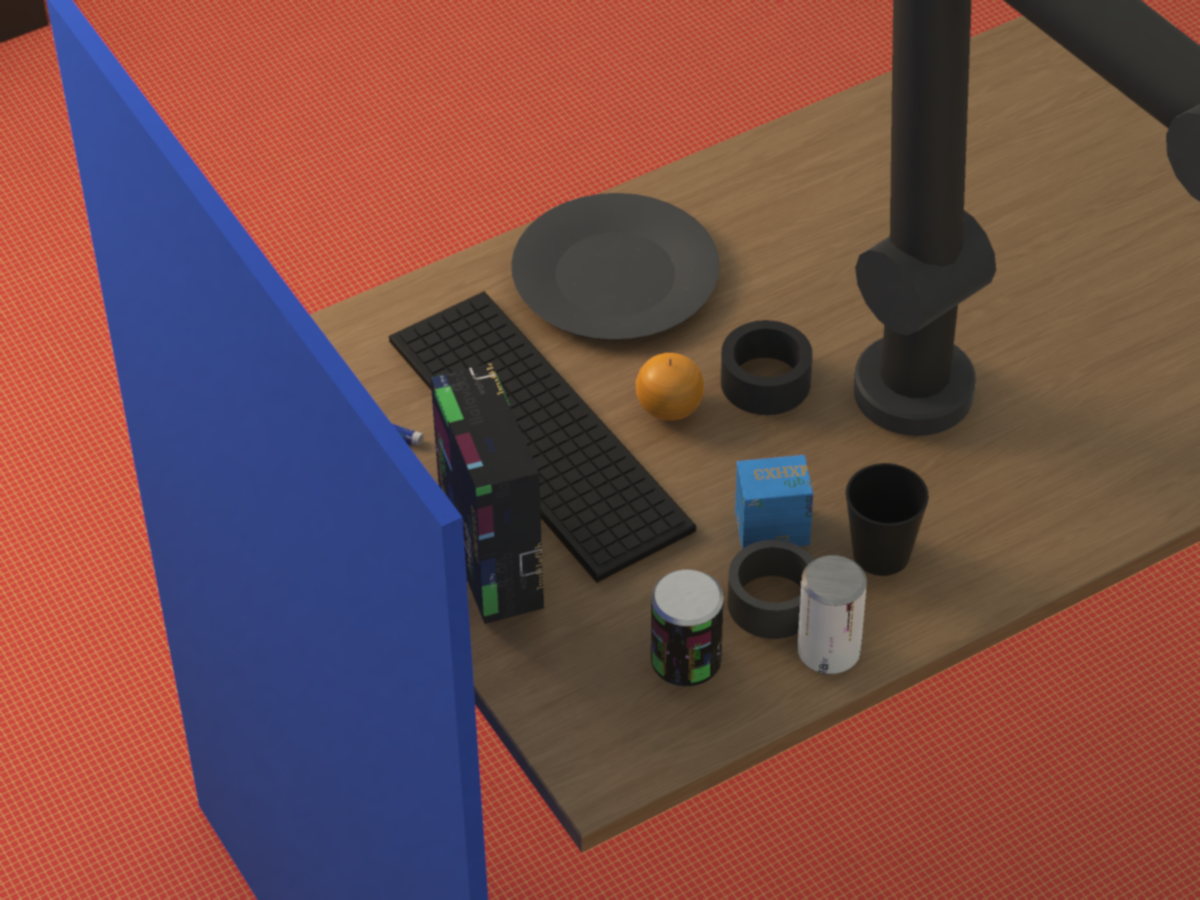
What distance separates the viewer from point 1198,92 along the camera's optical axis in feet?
9.213

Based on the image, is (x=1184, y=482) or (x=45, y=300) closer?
(x=1184, y=482)

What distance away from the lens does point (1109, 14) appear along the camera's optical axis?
2.831 meters

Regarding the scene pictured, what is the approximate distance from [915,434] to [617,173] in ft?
5.254

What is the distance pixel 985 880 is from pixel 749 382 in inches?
36.84

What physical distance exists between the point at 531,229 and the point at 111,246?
0.579 m

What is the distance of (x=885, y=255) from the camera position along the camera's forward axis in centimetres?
319.4

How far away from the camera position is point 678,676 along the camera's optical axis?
310.6 centimetres

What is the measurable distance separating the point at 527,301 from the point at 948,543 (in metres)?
0.582

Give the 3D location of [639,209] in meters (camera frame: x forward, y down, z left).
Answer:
(3.584, -0.287, -0.047)

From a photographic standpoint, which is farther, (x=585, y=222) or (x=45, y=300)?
(x=45, y=300)

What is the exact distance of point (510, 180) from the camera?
15.905ft

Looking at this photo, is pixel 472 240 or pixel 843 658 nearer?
pixel 843 658

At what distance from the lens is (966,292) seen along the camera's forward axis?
10.611 ft

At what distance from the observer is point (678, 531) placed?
3.246 m

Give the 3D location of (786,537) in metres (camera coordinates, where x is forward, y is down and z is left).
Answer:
(3.234, 0.094, -0.201)

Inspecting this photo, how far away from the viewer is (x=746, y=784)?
4046 millimetres
